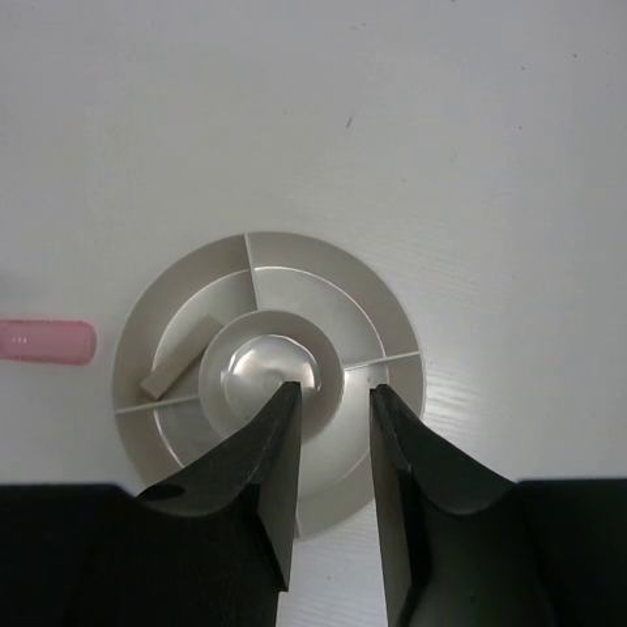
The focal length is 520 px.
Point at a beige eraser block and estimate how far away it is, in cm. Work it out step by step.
Position in the image: (178, 359)
Opposite edges: (147, 394), (216, 319)
Size in pixels = √((216 − 147)² + (394 − 319)²) = 102 px
Physical size ≈ 5.0 cm
Depth = focal length × physical size ÷ size in pixels = 520 × 5.0 ÷ 102 = 25.5 cm
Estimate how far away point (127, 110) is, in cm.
34.3
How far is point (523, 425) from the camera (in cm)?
35.1
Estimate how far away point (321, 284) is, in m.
0.265
